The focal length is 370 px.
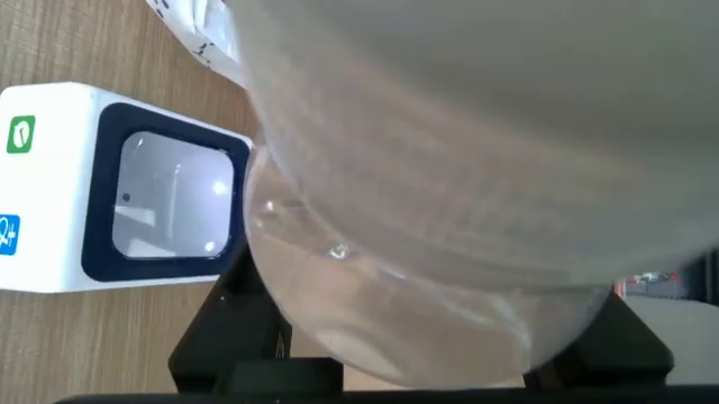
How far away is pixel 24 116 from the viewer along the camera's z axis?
6.59 inches

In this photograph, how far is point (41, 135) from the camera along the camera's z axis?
0.163 m

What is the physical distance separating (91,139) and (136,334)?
0.148 meters

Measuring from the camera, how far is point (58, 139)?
0.159 m

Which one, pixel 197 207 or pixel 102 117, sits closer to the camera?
pixel 102 117

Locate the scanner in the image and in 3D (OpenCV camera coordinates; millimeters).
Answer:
(136,202), at (-116, 1, 190)

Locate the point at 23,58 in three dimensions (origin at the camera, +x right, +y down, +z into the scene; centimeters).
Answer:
(-17.2, -7.2, 18.6)

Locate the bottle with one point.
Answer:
(472, 168)

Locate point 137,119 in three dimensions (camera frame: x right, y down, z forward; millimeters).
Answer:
(-111, -40, 182)

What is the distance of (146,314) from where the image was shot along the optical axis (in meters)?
0.253

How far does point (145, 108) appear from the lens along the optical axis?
187mm

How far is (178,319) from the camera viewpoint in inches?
10.89

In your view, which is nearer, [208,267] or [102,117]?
[102,117]

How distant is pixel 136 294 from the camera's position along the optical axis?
9.67 inches

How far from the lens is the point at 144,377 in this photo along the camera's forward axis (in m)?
0.252

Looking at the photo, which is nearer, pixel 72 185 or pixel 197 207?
pixel 72 185

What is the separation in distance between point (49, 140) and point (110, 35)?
102mm

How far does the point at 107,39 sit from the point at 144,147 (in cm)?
8.8

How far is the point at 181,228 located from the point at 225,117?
5.52 inches
